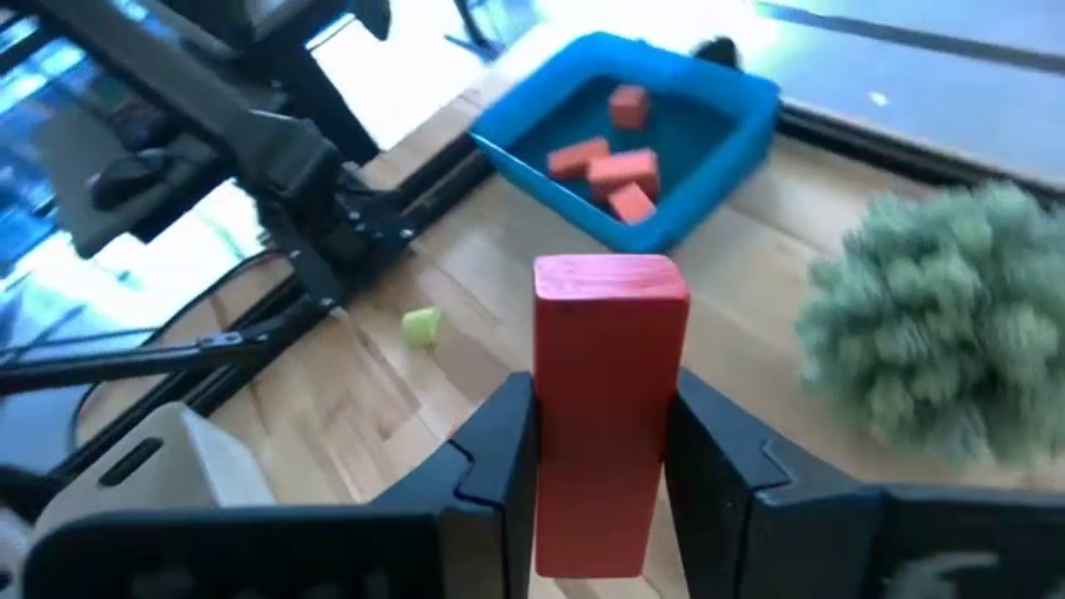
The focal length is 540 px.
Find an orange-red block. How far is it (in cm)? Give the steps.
Location: (629, 167)
Endpoints: (588, 173), (658, 173)
Span in pixels = 658 - 588 = 70 px
Real span ≈ 6.5 cm
Depth = focal length · real span / span in pixels = 540 · 6.5 / 70 = 50.1 cm
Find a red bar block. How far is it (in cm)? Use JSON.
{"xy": [611, 297], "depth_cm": 8.3}
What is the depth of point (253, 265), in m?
0.67
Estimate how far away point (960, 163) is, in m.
0.40
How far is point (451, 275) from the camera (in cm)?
54.6
